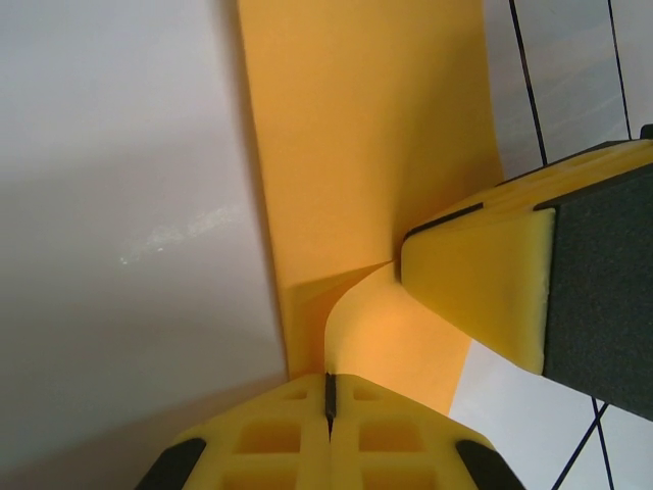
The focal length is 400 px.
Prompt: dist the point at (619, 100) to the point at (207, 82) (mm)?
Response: Roughly 227 mm

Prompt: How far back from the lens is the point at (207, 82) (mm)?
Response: Roughly 81 mm

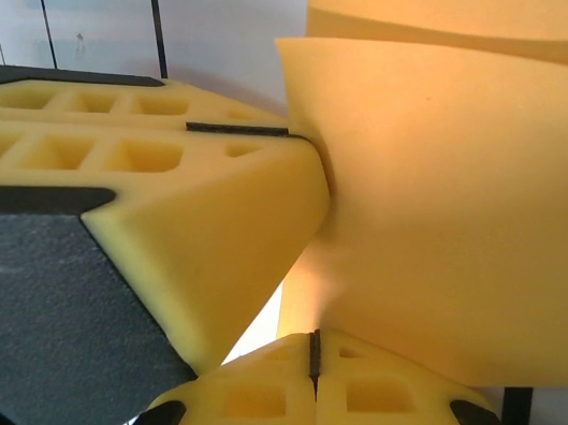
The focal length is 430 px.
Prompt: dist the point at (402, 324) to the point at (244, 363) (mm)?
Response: Roughly 29 mm

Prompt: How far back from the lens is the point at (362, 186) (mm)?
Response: Roughly 71 mm

